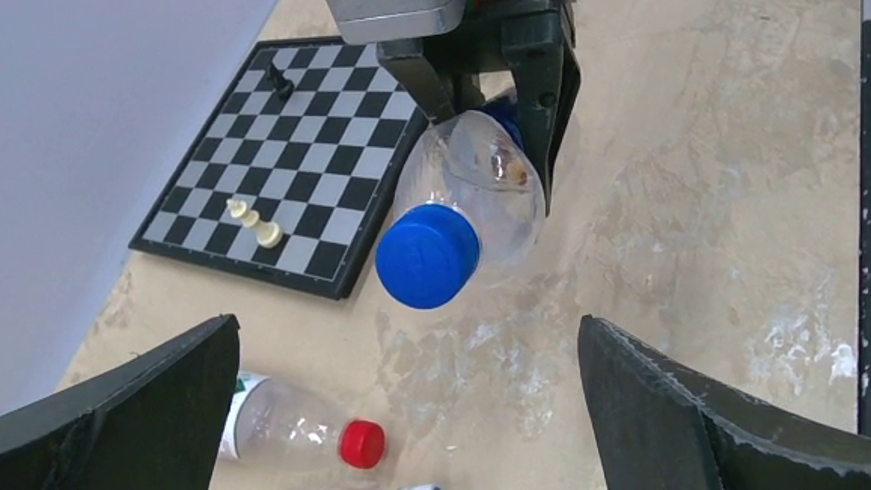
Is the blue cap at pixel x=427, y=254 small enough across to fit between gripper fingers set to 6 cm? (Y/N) Y
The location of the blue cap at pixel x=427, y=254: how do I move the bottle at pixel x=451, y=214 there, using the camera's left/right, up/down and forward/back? 0.8 cm left, 1.3 cm down, 0.6 cm back
